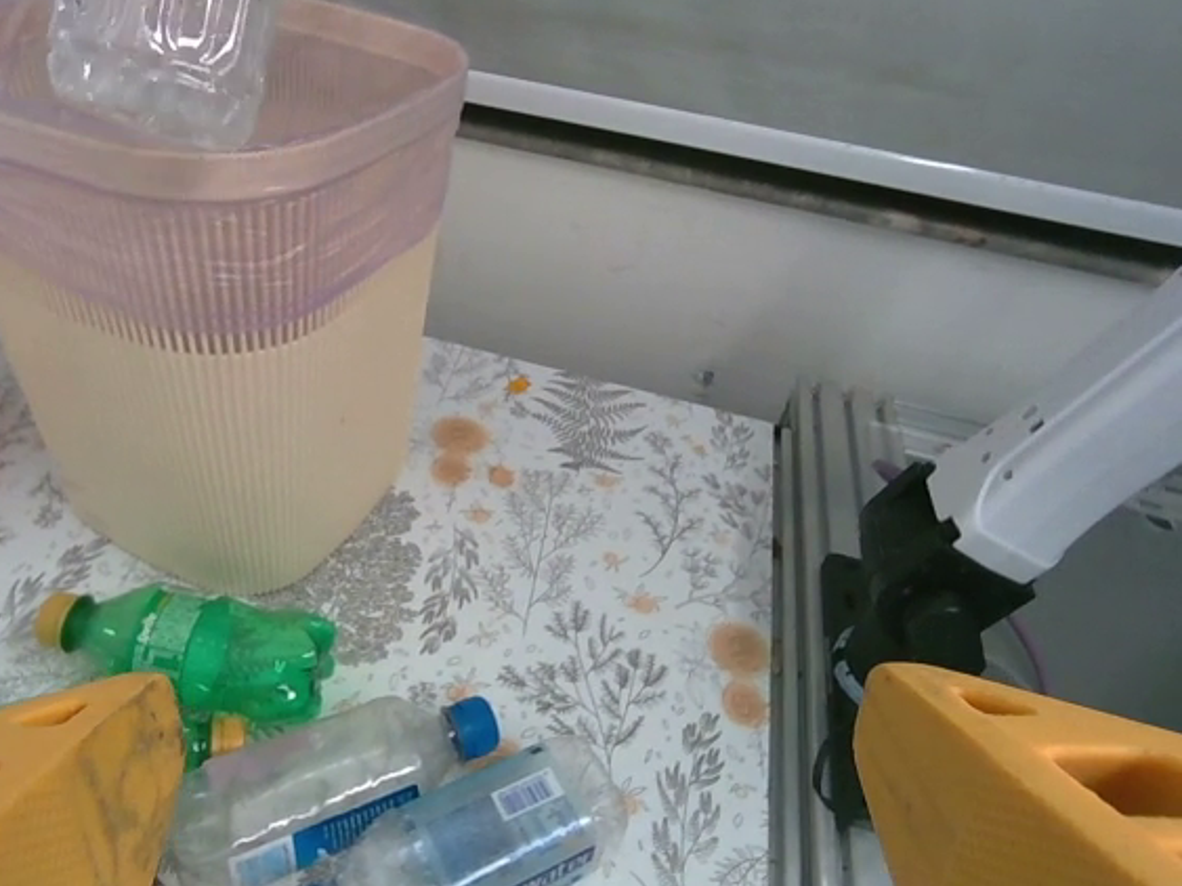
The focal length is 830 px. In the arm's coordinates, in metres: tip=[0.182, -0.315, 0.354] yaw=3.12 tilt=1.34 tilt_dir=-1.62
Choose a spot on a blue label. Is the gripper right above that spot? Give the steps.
Blue label: pixel (269, 863)
Where the gripper would land: below the picture
Gap right in the picture ~ -0.079 m
Gap up in the picture ~ 0.106 m
Picture right, in the arm's axes = (cos(yaw), sin(yaw)) = (cos(3.12), sin(3.12)) = (-1.000, 0.022)
Picture up, in the arm's axes = (-sin(yaw), cos(yaw)) = (-0.022, -1.000)
Move = gap right * picture right + gap up * picture up = -0.079 * (-1.000, 0.022) + 0.106 * (-0.022, -1.000) = (0.077, -0.108) m
Target = tip + move = (0.182, -0.315) + (0.077, -0.108) = (0.259, -0.423) m
Length of the move = sqrt(0.077**2 + (-0.108)**2) = 0.133 m
Lined up (within 0.02 m)? 0.133 >= 0.02, so no
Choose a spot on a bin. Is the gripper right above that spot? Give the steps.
Bin: pixel (208, 313)
Where the gripper would land: below the picture
Gap right in the picture ~ -0.125 m
Gap up in the picture ~ 0.263 m
Picture right, in the arm's axes = (cos(yaw), sin(yaw)) = (cos(3.12), sin(3.12)) = (-1.000, 0.022)
Picture up, in the arm's axes = (-sin(yaw), cos(yaw)) = (-0.022, -1.000)
Move = gap right * picture right + gap up * picture up = -0.125 * (-1.000, 0.022) + 0.263 * (-0.022, -1.000) = (0.119, -0.266) m
Target = tip + move = (0.182, -0.315) + (0.119, -0.266) = (0.301, -0.581) m
Length of the move = sqrt(0.119**2 + (-0.266)**2) = 0.291 m
Lined up (within 0.02 m)? 0.291 >= 0.02, so no
